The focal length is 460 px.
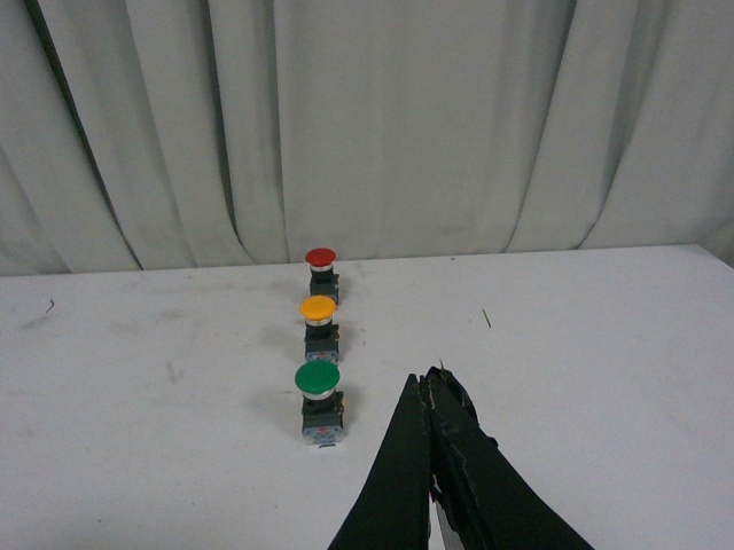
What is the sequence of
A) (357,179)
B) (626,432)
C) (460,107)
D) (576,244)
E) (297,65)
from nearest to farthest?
(626,432), (297,65), (460,107), (357,179), (576,244)

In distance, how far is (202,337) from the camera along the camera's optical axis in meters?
0.56

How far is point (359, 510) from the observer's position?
6.4 centimetres

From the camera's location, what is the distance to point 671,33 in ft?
1.70

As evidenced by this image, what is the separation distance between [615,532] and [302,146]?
512 mm

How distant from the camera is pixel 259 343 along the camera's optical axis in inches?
21.58

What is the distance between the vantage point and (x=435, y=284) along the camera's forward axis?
25.30 inches

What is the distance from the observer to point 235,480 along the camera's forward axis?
39.3 centimetres

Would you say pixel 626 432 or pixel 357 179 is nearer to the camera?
pixel 626 432

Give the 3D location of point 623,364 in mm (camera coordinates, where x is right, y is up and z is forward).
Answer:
(282, -93, 500)

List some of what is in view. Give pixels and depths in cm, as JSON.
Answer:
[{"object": "yellow button", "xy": [319, 323], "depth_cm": 47.5}]

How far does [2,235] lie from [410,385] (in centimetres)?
77.8

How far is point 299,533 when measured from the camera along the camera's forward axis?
35.3cm

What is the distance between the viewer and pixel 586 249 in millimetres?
716

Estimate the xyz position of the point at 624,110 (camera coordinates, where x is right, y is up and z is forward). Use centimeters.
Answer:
(33.1, 21.9, 58.3)

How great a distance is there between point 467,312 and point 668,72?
0.38 m

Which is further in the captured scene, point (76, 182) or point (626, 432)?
point (76, 182)

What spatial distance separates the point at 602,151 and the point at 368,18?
1.144 ft
